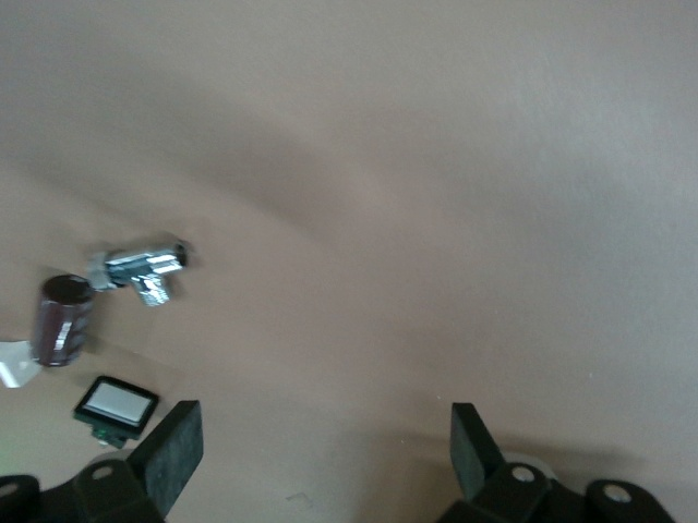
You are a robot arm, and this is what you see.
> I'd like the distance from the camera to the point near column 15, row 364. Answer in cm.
30.3 cm
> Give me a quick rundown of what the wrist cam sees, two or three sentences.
A mostly bare, pale beige-grey surface with a few small items grouped at the left: a shiny chrome T-shaped fitting, a dark brown cylinder, a white piece cut off by the frame edge and a small black-framed module with a pale screen-like face. Two black gripper fingers come in from the bottom edge. The right side of the surface is empty apart from soft shadows.
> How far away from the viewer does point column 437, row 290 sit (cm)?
28.2 cm
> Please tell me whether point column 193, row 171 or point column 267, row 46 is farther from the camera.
point column 193, row 171
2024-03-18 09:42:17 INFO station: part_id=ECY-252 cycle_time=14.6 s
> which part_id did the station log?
The logged part_id is ECY-252.
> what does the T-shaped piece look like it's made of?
It looks like shiny chromed metal.
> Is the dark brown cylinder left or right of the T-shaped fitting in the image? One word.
Left
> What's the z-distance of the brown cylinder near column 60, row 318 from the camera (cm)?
26.9 cm
